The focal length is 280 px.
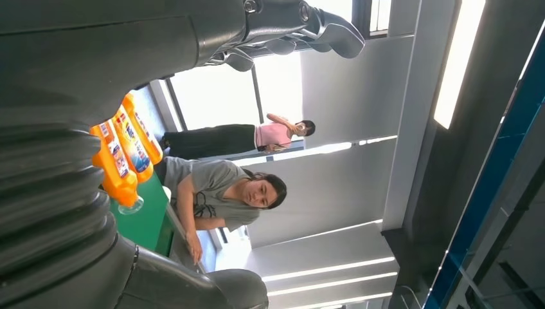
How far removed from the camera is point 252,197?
53.47 inches

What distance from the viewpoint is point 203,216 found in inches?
54.84
